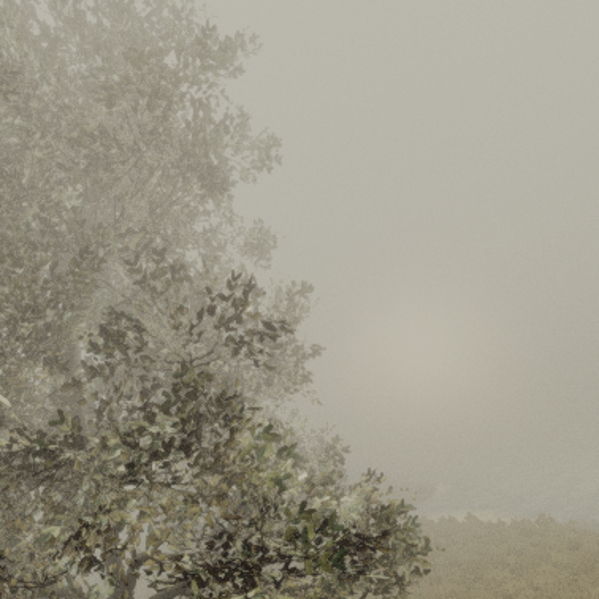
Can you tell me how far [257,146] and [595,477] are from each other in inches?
1136

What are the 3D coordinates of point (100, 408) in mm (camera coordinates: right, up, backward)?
(-2834, -1556, -6883)

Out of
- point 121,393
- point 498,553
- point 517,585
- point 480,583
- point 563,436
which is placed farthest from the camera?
point 563,436

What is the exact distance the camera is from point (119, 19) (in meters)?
9.17

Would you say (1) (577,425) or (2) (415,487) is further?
(1) (577,425)

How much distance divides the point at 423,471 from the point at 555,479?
3499 centimetres

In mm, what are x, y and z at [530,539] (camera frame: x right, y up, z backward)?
(8440, -8954, -18670)

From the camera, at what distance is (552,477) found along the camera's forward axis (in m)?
33.6

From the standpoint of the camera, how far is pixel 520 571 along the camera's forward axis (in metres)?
16.0

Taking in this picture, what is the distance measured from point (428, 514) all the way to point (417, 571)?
25155mm

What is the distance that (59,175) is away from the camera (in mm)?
10260

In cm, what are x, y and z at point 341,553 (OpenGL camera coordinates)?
(42, -268, -515)

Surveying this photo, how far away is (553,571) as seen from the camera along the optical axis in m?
14.2

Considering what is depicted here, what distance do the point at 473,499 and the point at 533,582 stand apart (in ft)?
67.4

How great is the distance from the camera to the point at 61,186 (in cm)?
798

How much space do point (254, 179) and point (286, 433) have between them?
5748 millimetres

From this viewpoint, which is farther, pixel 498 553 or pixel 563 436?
pixel 563 436

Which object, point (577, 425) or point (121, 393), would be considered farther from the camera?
point (577, 425)

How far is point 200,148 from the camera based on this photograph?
9323 mm

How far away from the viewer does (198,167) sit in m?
9.35

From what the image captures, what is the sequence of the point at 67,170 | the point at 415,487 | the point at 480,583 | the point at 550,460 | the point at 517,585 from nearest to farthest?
the point at 67,170, the point at 517,585, the point at 480,583, the point at 550,460, the point at 415,487
